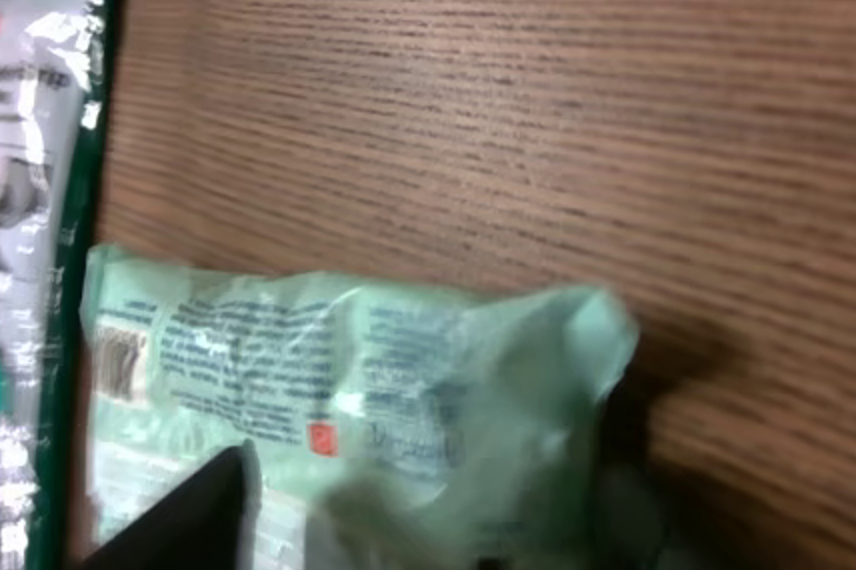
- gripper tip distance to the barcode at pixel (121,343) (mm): 92
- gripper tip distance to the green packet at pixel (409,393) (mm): 13
